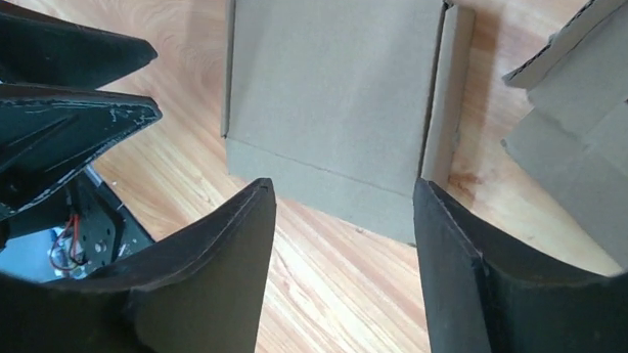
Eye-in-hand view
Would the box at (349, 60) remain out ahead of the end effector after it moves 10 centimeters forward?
No.
